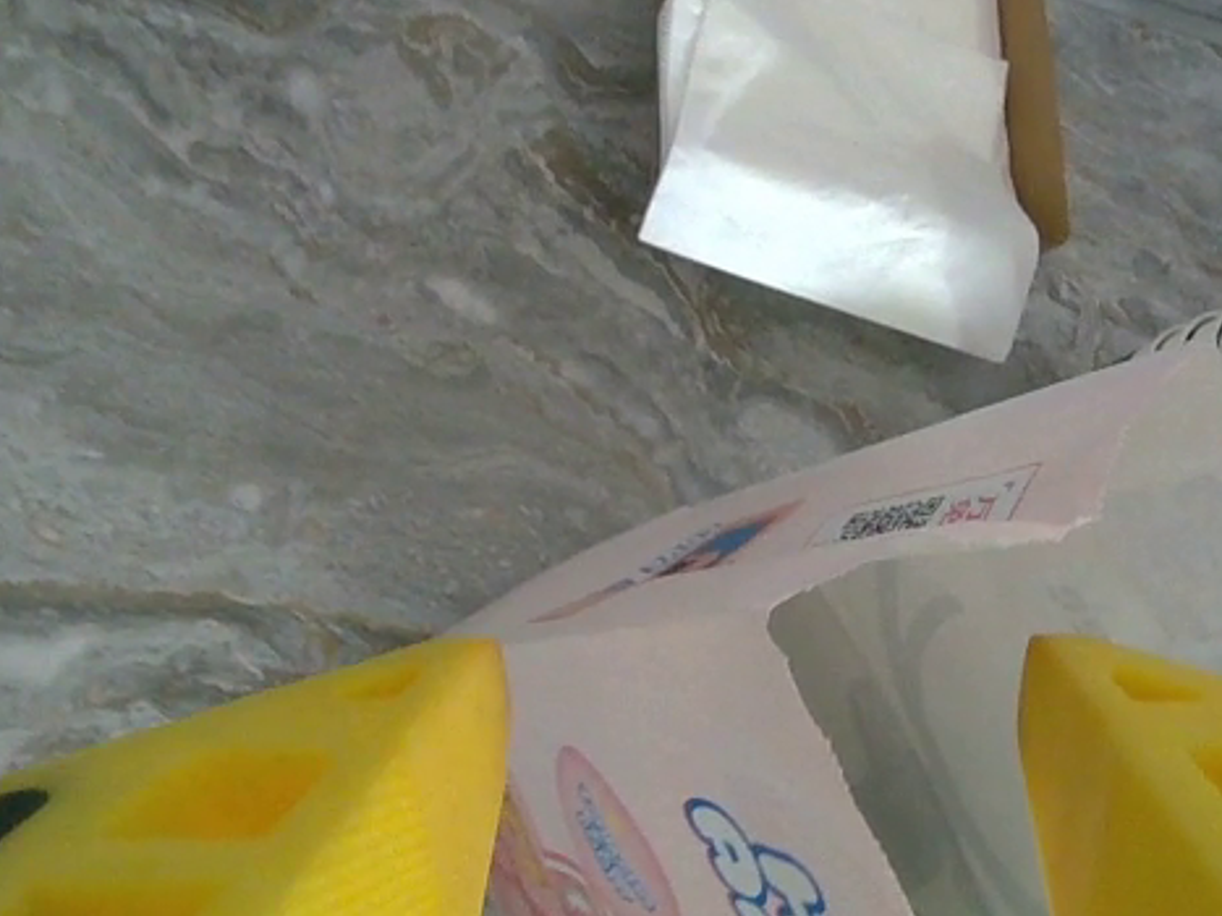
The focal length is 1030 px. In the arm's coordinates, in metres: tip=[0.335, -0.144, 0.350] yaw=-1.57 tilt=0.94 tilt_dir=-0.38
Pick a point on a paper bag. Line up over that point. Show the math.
Paper bag: pixel (768, 687)
Spot straight below the gripper: (343, 730)
Offset right in the image ≈ 0.025 m
Offset up in the image ≈ 0.003 m
Image right, in the arm's axes = (cos(yaw), sin(yaw)) = (cos(-1.57), sin(-1.57)) = (0.001, -1.000)
Image up, in the arm's axes = (-sin(yaw), cos(yaw)) = (1.000, 0.001)
Move = offset right × image right + offset up × image up = 0.025 × (0.001, -1.000) + 0.003 × (1.000, 0.001) = (0.003, -0.025) m
Goal = tip + move = (0.335, -0.144) + (0.003, -0.025) = (0.338, -0.169) m
Distance to move = √(0.003² + (-0.025)²) = 0.025 m
Lined up before the move (within 0.02 m)? 0.025 ≥ 0.02, so no
